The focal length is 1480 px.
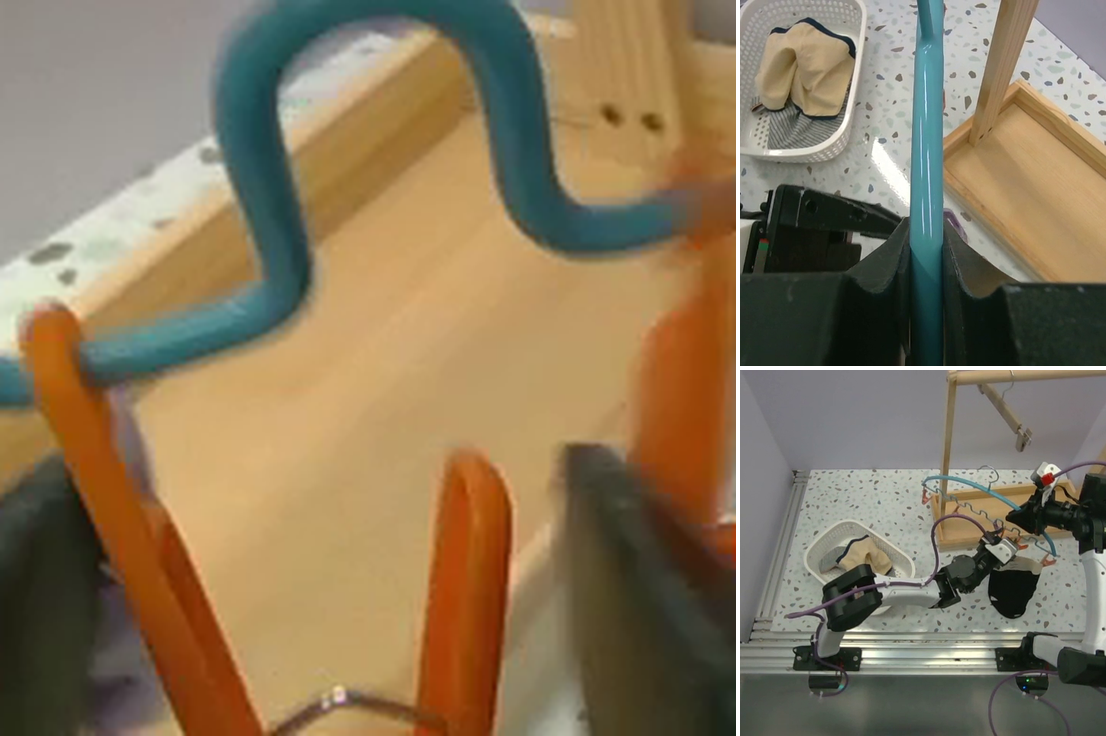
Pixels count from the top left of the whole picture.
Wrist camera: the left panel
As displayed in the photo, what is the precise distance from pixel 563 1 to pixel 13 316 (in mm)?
291

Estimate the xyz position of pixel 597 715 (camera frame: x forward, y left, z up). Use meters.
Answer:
(0.125, -0.019, -0.028)

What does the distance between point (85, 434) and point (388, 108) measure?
0.554m

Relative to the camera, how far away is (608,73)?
60.9 centimetres

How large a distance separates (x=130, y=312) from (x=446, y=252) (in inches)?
5.24

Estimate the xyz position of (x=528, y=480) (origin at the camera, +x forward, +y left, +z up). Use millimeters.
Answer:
(505, -55, -37)

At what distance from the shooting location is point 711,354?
128 mm

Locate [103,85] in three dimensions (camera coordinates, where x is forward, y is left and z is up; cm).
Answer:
(70.3, 12.6, 13.6)

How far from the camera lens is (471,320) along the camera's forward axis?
0.578 meters

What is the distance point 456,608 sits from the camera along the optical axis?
0.134 m

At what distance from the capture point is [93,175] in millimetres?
718

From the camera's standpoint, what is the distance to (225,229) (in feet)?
1.980

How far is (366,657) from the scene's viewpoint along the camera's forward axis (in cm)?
46.5

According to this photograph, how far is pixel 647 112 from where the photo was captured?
23.89 inches

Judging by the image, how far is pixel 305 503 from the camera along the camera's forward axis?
0.524 metres
